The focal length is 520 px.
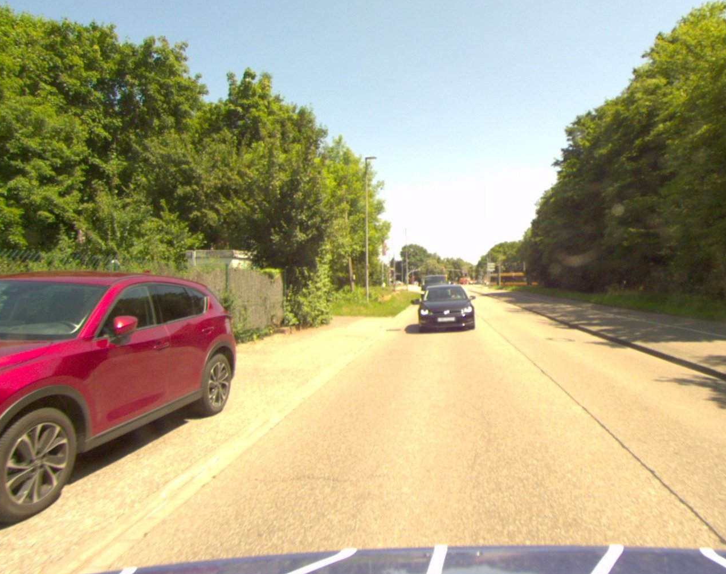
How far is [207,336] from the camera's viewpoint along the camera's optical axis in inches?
248

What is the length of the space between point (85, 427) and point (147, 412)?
83cm

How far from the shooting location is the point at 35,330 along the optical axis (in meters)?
5.64

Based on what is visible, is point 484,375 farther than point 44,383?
Yes

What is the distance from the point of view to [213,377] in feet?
21.1

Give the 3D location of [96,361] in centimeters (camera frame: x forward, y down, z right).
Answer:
(450, 59, -205)

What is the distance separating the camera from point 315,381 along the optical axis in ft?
30.5

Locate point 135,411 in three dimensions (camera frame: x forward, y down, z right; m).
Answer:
(4.95, 1.09, -1.94)

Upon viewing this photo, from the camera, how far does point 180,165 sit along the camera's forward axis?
23.8m

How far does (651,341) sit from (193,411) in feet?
38.2

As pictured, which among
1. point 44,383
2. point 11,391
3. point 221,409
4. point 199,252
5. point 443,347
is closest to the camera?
point 11,391

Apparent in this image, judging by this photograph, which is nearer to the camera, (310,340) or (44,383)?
(44,383)

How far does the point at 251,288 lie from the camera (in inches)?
515

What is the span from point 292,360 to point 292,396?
3451mm

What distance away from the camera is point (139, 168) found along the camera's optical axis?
90.9 feet

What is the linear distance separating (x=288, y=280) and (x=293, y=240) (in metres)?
1.30

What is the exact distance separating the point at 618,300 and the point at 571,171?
21.0 meters

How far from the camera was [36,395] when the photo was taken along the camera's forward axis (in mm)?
3890

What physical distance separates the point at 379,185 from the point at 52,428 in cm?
3074

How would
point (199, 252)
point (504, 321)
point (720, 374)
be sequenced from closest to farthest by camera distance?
point (720, 374) → point (504, 321) → point (199, 252)

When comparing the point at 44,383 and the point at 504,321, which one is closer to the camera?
the point at 44,383

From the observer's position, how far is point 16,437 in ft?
12.7

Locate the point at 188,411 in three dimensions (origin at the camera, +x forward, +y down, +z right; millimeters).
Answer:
(5869, 1322, -1778)
